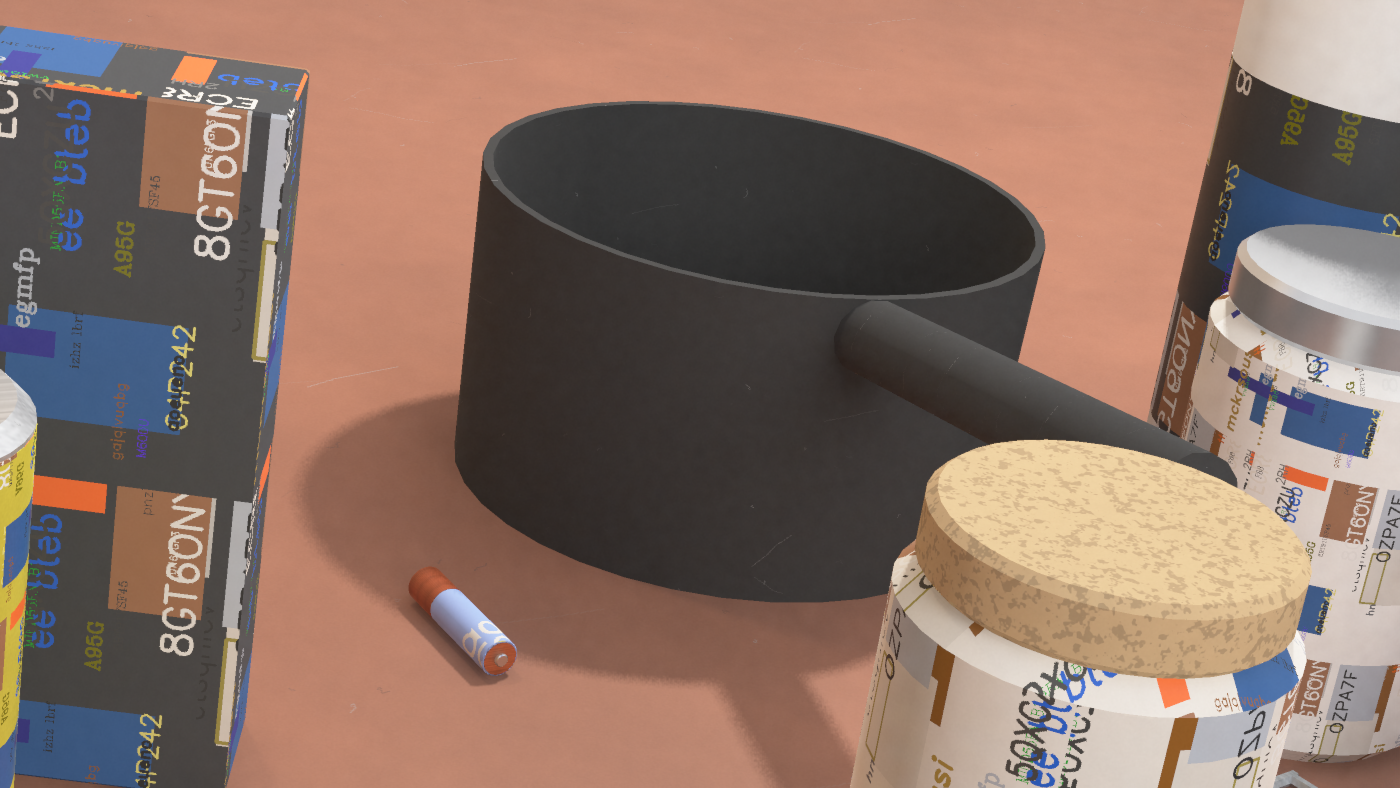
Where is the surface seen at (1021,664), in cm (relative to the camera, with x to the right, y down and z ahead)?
(5.8, 4.8, 49.6)

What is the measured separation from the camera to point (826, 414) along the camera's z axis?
76.9 centimetres

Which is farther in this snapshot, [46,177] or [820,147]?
[820,147]

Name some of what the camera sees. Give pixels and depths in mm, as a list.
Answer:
- pot (740, 380): 762 mm
- jar (1085, 628): 490 mm

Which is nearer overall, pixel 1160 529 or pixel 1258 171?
pixel 1160 529

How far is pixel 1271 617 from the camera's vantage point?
1.635 feet

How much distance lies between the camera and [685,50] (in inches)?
51.81

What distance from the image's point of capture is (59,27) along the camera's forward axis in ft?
3.932

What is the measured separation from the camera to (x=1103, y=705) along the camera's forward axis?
1.613 feet

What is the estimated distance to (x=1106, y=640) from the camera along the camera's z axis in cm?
49.0

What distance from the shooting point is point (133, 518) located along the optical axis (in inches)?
24.54

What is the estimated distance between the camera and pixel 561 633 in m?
0.755

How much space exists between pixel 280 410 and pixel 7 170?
27.7 cm

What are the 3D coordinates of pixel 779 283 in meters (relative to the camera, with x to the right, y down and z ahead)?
(0.027, -0.037, 0.924)

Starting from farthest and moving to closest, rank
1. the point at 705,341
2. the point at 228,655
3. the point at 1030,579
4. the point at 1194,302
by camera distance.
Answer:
the point at 1194,302 > the point at 705,341 > the point at 228,655 > the point at 1030,579

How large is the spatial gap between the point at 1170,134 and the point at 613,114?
48.9 cm

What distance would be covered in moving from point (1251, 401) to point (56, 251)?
0.310 meters

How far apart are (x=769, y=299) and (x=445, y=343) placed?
0.689ft
